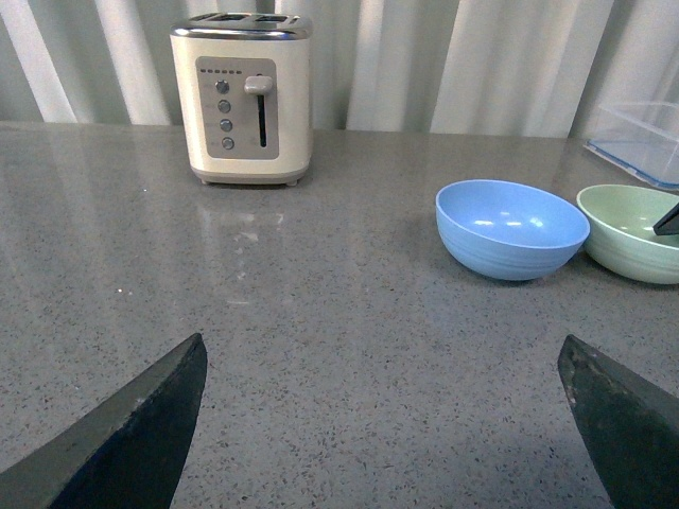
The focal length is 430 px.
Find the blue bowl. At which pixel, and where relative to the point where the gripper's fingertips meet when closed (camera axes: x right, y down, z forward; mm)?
(511, 226), offset (172, -57, 340)

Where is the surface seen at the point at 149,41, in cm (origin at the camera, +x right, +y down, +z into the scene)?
(-31.3, -36.1, 69.1)

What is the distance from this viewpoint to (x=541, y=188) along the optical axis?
587 mm

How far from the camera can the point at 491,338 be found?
0.32 metres

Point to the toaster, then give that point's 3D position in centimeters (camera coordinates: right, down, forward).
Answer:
[245,95], at (-10.2, -18.0, 46.2)

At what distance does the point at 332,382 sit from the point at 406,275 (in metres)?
0.15

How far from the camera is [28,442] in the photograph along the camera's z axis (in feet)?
0.77

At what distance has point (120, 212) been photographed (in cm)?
47.9

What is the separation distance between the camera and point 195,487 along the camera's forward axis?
0.715ft

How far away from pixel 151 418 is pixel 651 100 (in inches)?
37.15

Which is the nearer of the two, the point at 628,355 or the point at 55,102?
the point at 628,355

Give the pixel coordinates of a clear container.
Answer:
(642,142)

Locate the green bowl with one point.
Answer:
(631, 230)

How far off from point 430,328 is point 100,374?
23.6cm

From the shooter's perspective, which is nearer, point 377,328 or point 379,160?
point 377,328

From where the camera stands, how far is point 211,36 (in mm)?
432

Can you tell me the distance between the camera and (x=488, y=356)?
0.31 metres

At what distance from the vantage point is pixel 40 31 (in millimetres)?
661

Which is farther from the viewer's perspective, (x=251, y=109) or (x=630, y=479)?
(x=251, y=109)

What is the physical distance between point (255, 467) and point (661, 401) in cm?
20.4

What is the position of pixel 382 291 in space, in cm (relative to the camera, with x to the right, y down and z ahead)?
(3.8, 2.6, 36.9)
